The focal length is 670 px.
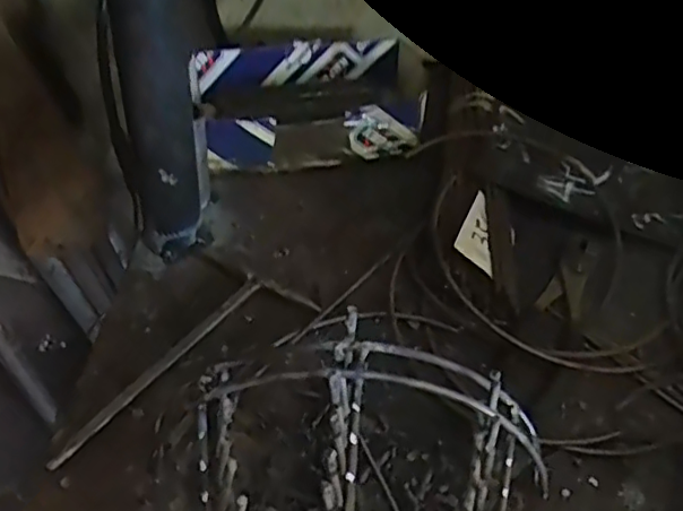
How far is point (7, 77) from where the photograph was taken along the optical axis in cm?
88.6

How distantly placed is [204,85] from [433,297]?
1.146 ft

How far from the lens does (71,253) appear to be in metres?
1.182

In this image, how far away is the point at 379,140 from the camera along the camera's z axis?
2.161ft

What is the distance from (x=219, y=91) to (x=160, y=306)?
27.9cm

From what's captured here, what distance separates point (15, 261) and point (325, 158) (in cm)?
103.3

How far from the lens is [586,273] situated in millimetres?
578

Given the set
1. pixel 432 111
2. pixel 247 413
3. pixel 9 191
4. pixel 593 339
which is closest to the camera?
pixel 247 413

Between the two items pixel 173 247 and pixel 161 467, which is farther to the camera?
pixel 173 247

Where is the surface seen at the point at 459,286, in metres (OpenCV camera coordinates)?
(0.096, 0.025, 0.544)

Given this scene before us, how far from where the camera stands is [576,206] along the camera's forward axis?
615mm

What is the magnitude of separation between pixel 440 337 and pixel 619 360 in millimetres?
137

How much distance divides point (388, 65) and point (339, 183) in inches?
6.44

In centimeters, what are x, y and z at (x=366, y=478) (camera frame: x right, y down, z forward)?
(1.7, 15.0, 45.1)

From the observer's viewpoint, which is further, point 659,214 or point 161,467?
point 659,214

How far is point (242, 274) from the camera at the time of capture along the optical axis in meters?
0.564

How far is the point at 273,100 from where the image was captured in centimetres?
73.1

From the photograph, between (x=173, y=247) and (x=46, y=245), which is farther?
(x=46, y=245)

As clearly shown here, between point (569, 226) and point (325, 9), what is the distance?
0.356 m

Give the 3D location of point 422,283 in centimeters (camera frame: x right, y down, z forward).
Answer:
(6.7, 2.3, 56.1)

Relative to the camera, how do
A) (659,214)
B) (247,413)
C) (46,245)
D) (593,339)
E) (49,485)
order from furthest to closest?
(46,245) > (659,214) > (593,339) > (247,413) > (49,485)

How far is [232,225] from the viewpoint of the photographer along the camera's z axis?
614 mm

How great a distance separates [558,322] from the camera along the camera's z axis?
555 millimetres
